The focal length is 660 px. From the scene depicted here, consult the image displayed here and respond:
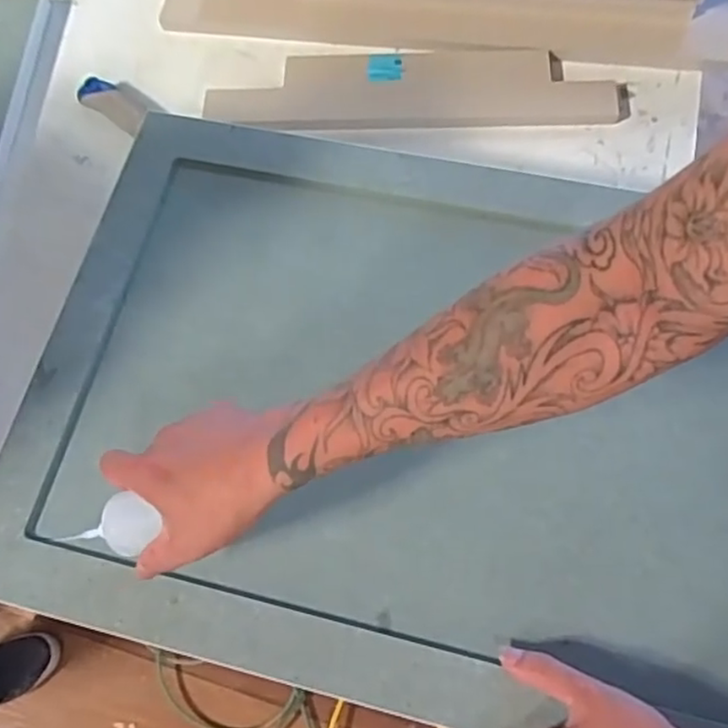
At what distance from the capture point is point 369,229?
0.618 meters

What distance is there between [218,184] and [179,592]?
1.218 feet

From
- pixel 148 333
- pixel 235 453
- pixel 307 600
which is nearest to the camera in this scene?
pixel 235 453

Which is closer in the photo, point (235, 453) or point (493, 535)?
point (235, 453)

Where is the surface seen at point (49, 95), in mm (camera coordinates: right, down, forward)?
(-385, -328, 802)

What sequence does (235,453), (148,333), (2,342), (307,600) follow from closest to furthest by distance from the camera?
(235,453) → (307,600) → (148,333) → (2,342)

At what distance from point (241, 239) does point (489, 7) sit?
46.4 cm

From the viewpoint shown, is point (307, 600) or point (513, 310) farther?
point (307, 600)

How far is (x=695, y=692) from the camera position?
47.1 centimetres

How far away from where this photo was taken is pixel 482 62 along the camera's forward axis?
0.799 m

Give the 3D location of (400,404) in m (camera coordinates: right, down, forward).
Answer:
(0.021, 0.023, 0.377)

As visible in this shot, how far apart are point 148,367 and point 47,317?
24.2cm

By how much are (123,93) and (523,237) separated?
53.2 centimetres

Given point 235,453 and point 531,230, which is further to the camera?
point 531,230

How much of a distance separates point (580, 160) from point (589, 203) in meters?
0.196

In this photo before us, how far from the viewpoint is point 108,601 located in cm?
50.1

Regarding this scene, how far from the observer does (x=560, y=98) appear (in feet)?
2.540

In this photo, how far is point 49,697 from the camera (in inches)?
49.97

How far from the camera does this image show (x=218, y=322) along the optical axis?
600mm

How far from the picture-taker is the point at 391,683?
1.562 ft

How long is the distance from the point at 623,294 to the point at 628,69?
609 millimetres

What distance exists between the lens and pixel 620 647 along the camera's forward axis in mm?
482

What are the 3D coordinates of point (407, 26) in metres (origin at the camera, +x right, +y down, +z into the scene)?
(0.058, -0.448, 0.876)
